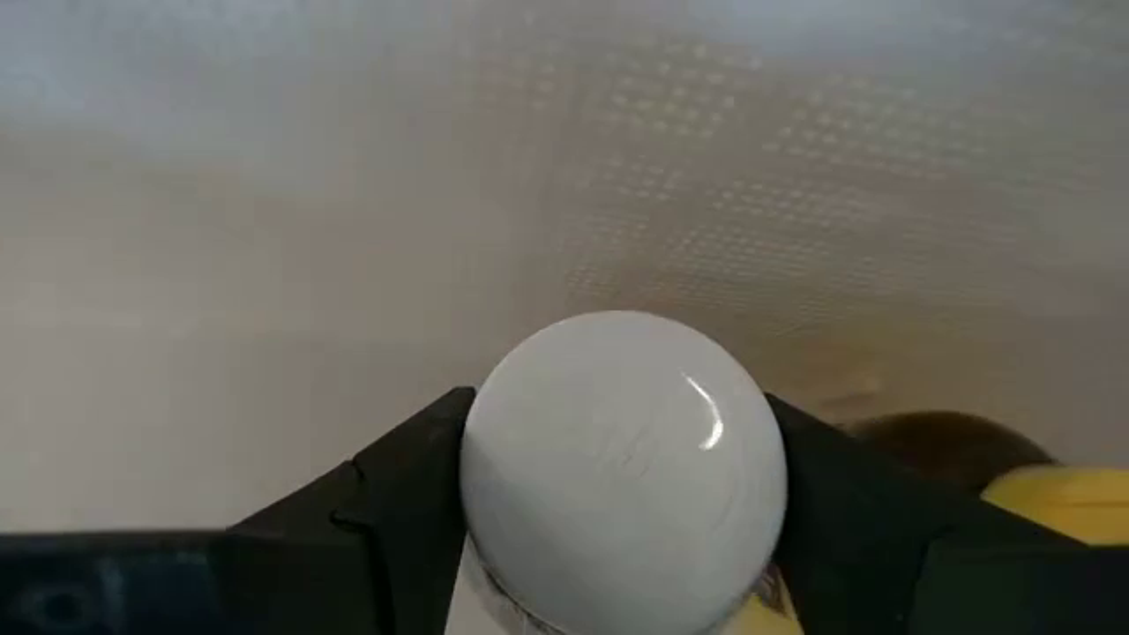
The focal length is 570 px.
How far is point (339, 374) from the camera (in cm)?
20.8
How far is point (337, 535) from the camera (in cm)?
5.6
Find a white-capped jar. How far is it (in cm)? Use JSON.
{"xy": [621, 463], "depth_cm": 8.4}
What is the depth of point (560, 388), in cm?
8.8
